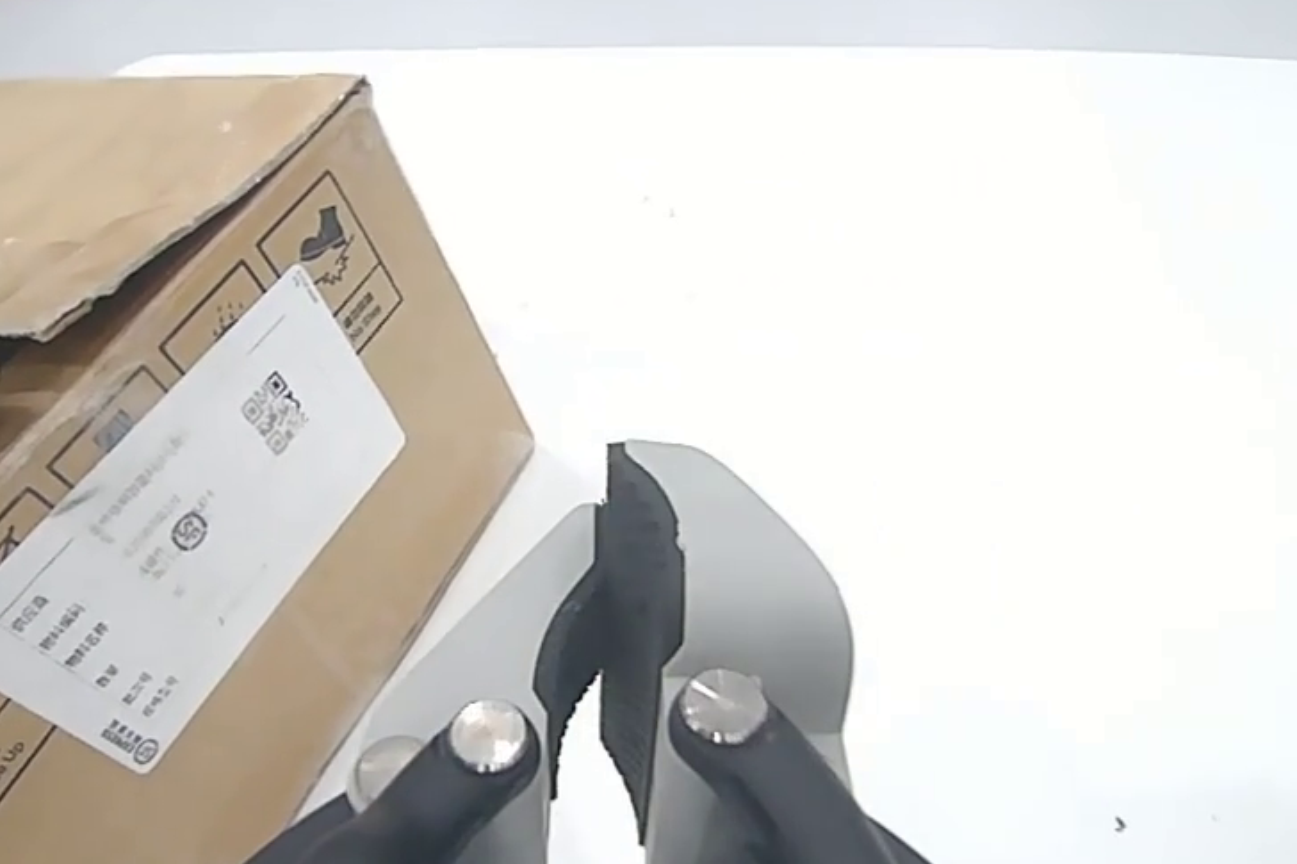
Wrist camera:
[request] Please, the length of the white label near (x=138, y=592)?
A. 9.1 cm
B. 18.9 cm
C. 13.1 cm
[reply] C.
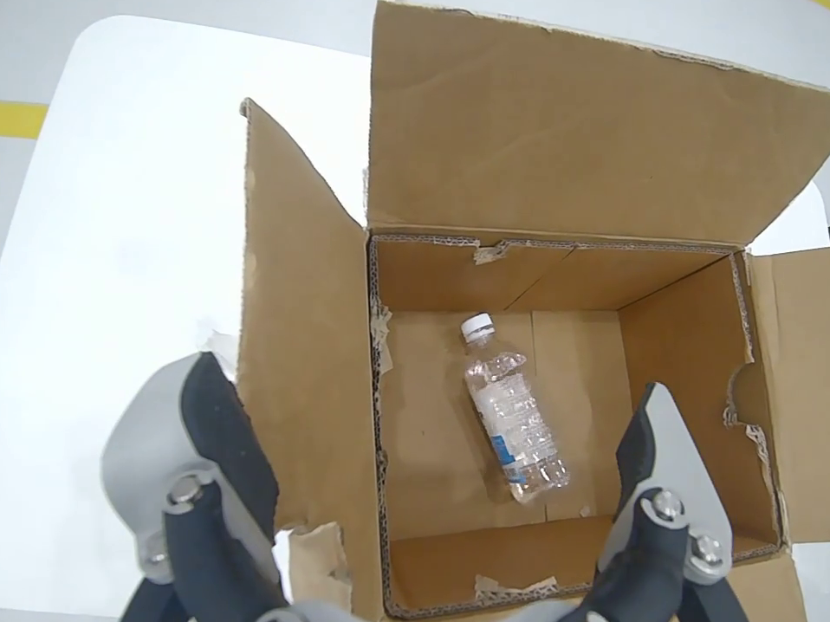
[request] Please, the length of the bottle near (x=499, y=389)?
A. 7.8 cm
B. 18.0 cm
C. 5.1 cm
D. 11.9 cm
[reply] B.
